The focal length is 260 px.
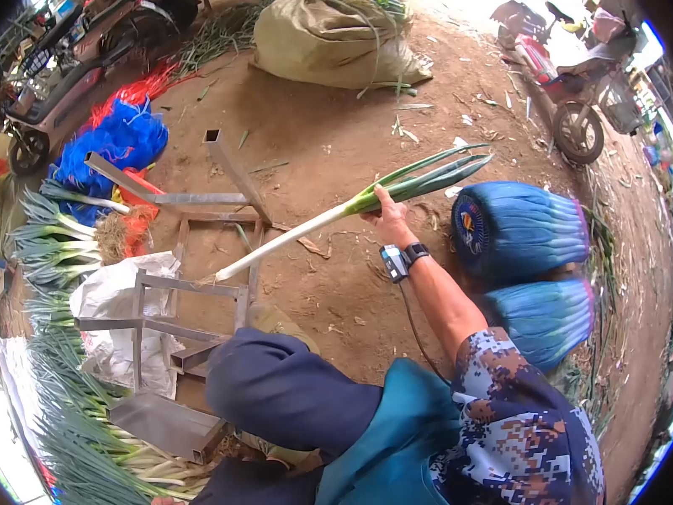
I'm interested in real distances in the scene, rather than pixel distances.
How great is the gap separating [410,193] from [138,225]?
2.935 feet

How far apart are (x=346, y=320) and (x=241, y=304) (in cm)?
32.3

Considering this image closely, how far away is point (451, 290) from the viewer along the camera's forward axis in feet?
1.300

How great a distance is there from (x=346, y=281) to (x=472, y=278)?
39.8 centimetres

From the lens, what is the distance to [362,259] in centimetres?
79.0

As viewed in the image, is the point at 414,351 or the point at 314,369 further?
the point at 414,351

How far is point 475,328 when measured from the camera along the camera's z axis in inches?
13.39

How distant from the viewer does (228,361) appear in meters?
0.273

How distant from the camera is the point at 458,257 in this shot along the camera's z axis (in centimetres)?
78.5

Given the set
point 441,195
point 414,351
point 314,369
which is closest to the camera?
point 314,369

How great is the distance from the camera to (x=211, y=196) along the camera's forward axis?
612 millimetres

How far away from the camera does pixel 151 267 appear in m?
0.647

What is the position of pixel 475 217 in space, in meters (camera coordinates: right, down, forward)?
(0.396, -0.098, 0.653)

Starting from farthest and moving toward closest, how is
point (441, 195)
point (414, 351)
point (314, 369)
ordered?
point (441, 195) > point (414, 351) > point (314, 369)

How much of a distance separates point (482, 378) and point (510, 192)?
0.577m

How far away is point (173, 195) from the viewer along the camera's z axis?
0.606 m

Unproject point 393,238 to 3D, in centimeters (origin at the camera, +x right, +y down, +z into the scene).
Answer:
(11.6, -2.9, 52.0)

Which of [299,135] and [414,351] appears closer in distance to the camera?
[414,351]

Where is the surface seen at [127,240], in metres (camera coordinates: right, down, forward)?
(-0.724, -0.046, 0.681)

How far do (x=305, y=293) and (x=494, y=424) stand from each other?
25.32 inches

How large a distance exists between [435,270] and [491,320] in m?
0.342

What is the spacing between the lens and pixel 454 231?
0.793 meters
